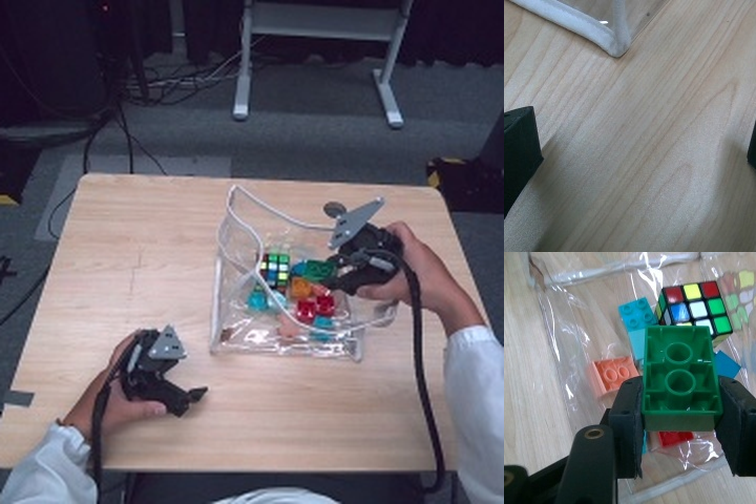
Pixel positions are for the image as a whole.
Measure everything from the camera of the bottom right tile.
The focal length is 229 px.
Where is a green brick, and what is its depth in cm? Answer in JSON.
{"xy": [679, 375], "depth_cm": 8.7}
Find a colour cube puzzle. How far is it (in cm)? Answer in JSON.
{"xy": [692, 306], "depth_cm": 20.8}
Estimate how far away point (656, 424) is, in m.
0.087
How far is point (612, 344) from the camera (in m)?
0.246
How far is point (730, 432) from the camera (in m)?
0.077
